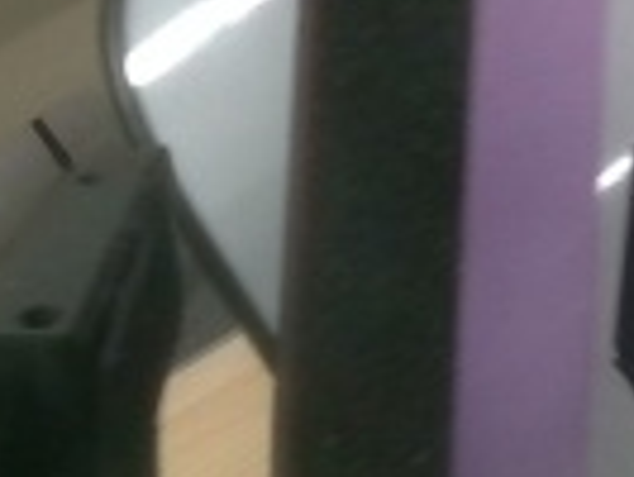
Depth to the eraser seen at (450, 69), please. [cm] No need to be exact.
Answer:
About 11 centimetres.
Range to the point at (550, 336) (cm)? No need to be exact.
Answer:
Depth: 9 centimetres.
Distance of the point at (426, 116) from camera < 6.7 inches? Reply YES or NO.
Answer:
YES.
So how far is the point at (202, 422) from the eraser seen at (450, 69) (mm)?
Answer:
My estimate is 350 millimetres.
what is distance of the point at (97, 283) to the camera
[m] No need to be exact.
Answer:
Maybe 0.08 metres.
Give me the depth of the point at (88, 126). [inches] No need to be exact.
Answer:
That's 68 inches.
